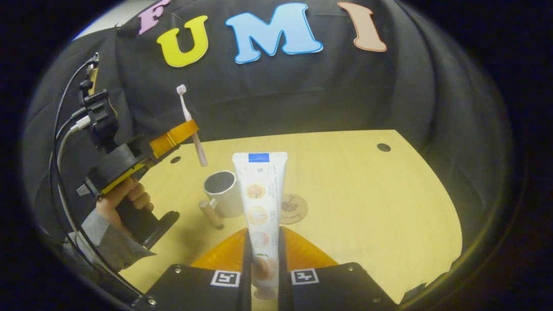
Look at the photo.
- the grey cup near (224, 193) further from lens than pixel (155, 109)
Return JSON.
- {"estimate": false}
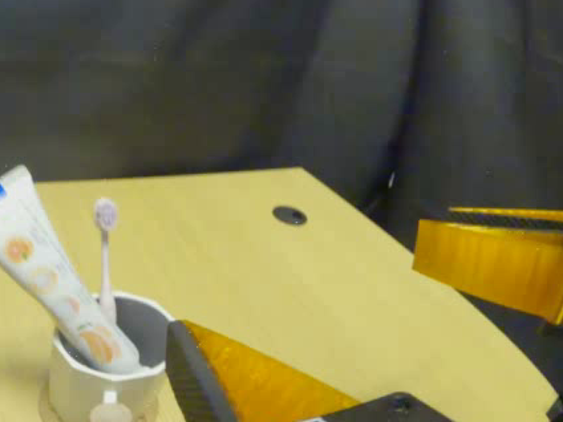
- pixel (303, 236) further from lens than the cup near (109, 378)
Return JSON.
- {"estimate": true}
